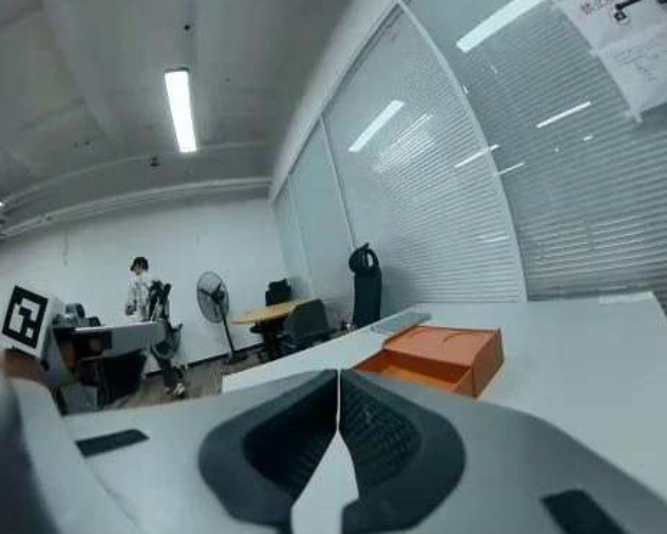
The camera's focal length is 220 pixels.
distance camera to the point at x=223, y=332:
11 ft.
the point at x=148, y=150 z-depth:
9 ft.
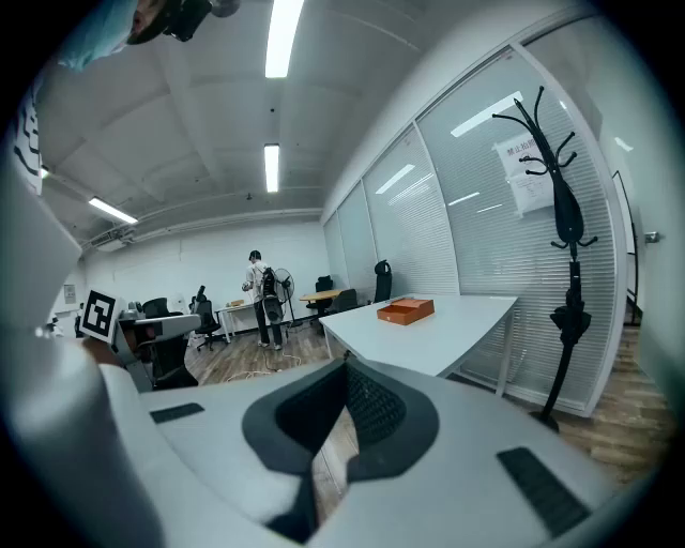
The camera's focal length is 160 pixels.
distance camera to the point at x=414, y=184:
4 ft.
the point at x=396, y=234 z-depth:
6 ft.
